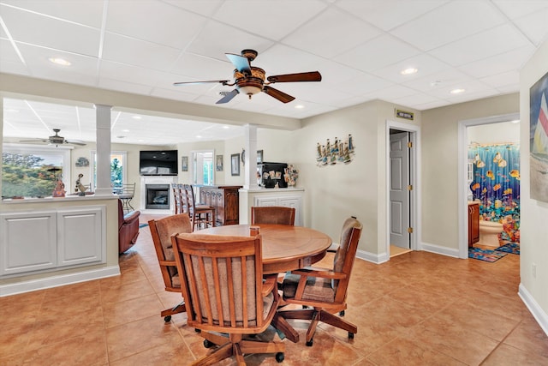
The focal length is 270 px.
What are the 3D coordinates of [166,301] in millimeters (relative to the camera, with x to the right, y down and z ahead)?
(-1105, 1215, 2822)

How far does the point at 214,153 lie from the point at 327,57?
661cm

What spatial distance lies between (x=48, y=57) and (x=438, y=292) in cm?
462

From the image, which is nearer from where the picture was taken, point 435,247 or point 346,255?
point 346,255

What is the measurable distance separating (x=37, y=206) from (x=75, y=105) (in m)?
1.32

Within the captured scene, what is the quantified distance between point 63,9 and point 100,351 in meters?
2.40

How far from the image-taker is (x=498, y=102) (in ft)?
12.6

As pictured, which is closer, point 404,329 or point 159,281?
point 404,329

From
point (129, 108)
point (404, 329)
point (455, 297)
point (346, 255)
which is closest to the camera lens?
point (346, 255)

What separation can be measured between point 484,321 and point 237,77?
117 inches

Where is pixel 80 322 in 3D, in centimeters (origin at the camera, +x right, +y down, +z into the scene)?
(-169, 122, 239)

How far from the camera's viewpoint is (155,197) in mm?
9602

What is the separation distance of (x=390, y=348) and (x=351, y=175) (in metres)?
2.78

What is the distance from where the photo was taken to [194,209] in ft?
19.2

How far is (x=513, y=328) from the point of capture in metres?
2.28

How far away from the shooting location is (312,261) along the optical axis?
1.99m

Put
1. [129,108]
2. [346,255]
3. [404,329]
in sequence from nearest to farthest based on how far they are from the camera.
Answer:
[346,255], [404,329], [129,108]

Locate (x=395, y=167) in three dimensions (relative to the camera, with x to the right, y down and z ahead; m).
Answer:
(2.21, -0.28, 5.01)

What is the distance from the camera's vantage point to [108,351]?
1.99m

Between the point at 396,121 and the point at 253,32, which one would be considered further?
the point at 396,121

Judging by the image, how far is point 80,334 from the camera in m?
2.21

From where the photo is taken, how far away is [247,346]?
1.81 metres

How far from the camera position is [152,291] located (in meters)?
3.08
